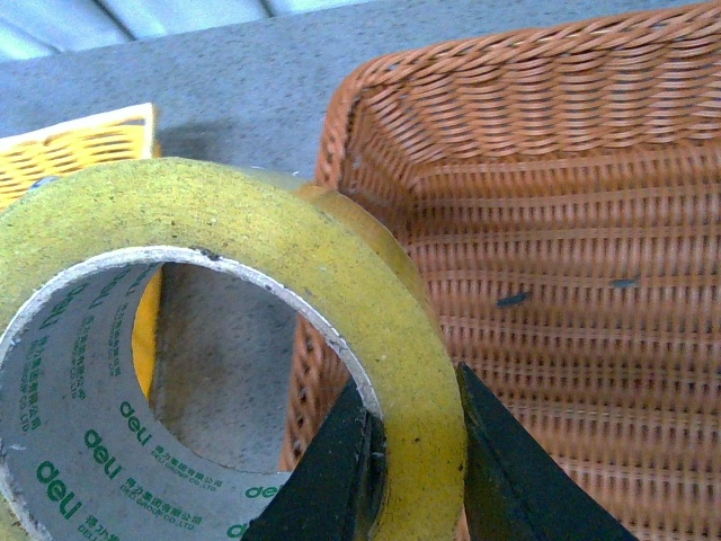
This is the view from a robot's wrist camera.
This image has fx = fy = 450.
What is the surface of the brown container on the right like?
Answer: It has a woven, wicker-like texture with horizontal rows.
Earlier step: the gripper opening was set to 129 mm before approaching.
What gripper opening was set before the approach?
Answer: 129 mm
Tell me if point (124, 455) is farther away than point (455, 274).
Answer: nope
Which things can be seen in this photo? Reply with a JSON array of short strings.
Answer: ["roll of tape", "brown woven basket", "yellow object", "black gripper fingers", "grey surface"]
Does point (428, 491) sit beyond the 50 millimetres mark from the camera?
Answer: yep
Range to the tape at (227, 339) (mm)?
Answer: 294 millimetres
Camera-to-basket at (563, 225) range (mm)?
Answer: 233 millimetres
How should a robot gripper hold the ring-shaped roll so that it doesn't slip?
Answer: Pinch the ring wall firmly, one finger inside.
